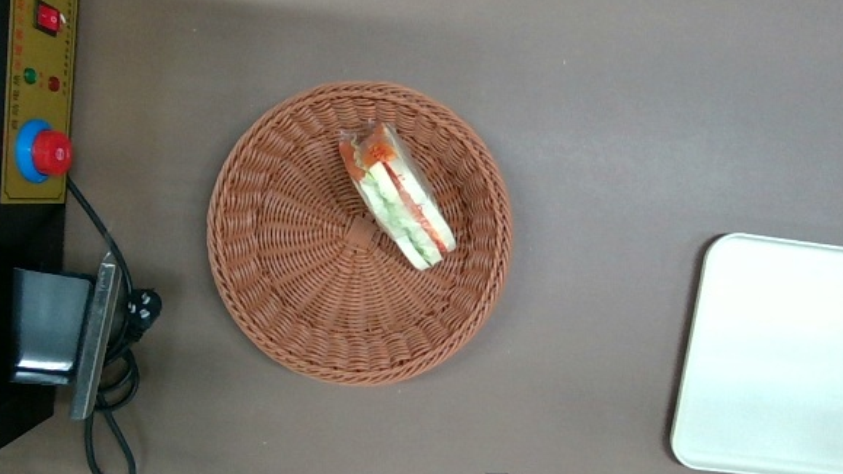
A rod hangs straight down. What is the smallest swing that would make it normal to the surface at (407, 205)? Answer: ~45 deg
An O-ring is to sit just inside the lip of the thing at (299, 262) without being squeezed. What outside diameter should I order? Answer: ~273 mm
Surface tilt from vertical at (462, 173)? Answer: ~41 deg
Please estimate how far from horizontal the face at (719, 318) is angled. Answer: ~0 deg
